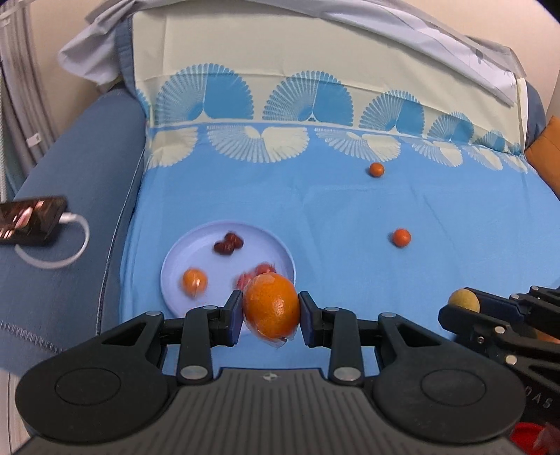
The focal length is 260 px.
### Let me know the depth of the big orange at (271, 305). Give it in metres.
In this image, the depth of the big orange at (271, 305) is roughly 0.135 m.

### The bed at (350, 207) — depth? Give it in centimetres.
The bed at (350, 207) sits 52.7 cm from the camera.

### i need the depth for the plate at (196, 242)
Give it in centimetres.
The estimated depth of the plate at (196, 242) from the camera is 42.4 cm.

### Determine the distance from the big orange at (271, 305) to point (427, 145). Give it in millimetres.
The actual distance between the big orange at (271, 305) and point (427, 145) is close to 893 mm.

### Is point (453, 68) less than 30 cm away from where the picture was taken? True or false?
False.

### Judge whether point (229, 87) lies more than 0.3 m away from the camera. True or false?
True.

